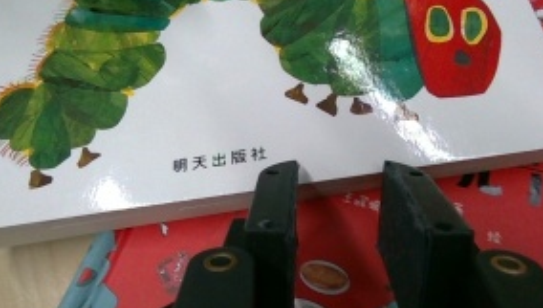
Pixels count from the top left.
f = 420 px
- Which has the larger distance to the camera, pixel <157, 165> or pixel <408, 274>?
- Pixel <157, 165>.
- If I'm looking through this camera, how far away is pixel <310, 173>? Round it.
- 9 cm.
- Given pixel <373, 224> and pixel <283, 307>, return the one farther from the camera.
- Pixel <373, 224>.
- What is the distance between the camera and pixel <253, 272>? Round it.
- 6 cm.
- Depth reading at pixel <486, 242>? Round it.
- 10 cm.
- How far would I have to move to get from pixel <283, 307> to pixel <373, 224> in a straight line? Round it.
- 5 cm.
